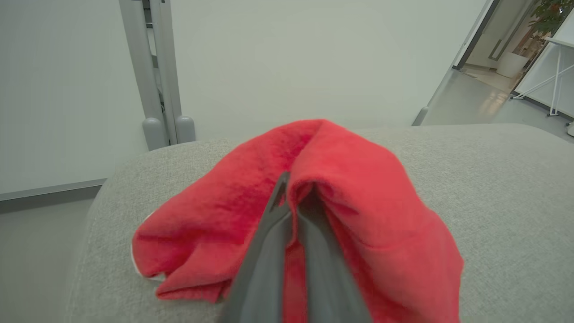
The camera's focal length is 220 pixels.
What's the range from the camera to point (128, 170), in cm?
roughly 24.2 cm
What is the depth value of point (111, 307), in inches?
roughly 5.4 in
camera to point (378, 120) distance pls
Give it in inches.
roughly 33.1 in
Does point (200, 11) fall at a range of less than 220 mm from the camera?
no
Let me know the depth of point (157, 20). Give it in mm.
roughly 389 mm
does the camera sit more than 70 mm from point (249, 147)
yes
